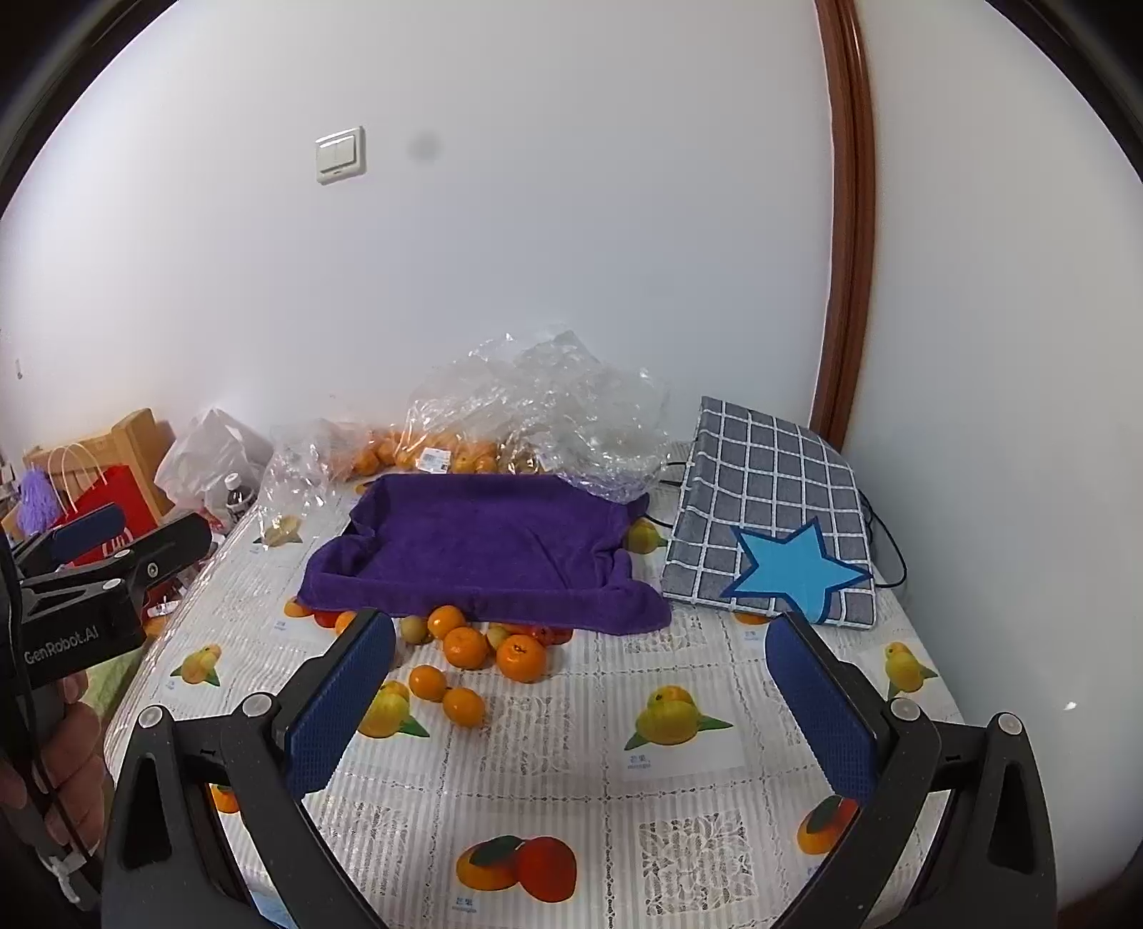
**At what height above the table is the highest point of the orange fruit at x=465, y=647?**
27 mm

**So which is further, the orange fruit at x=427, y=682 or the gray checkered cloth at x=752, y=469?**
The gray checkered cloth

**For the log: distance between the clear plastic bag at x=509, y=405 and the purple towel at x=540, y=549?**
258 mm

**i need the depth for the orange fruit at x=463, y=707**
309 mm

